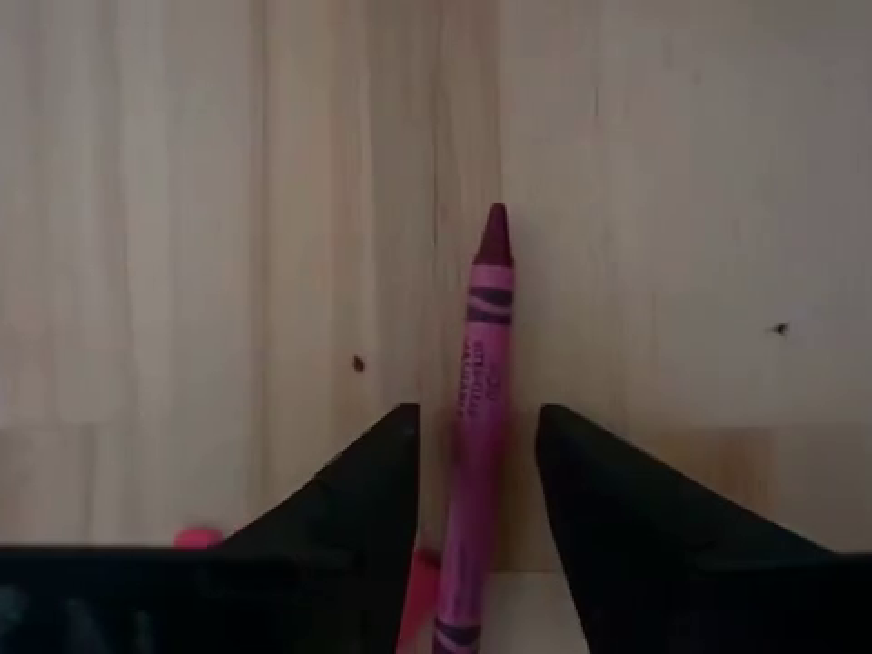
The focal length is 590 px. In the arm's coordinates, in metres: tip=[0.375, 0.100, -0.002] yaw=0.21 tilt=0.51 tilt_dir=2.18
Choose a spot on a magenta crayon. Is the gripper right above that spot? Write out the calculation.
Magenta crayon: pixel (482, 346)
Spot straight below the gripper: (486, 434)
Error right in the image: about 0.000 m
Error up in the image: about 0.015 m
Image right, in the arm's axes = (cos(yaw), sin(yaw)) = (cos(0.21), sin(0.21)) = (0.978, 0.208)
Image up, in the arm's axes = (-sin(yaw), cos(yaw)) = (-0.208, 0.978)
Move = error right * image right + error up * image up = 0.000 * (0.978, 0.208) + 0.015 * (-0.208, 0.978) = (-0.003, 0.015) m
Goal = tip + move = (0.375, 0.100) + (-0.003, 0.015) = (0.372, 0.115) m
Length of the move = sqrt((-0.003)^2 + 0.015^2) = 0.015 m
Lined up (within 0.02 m)? 0.015 < 0.02, so yes
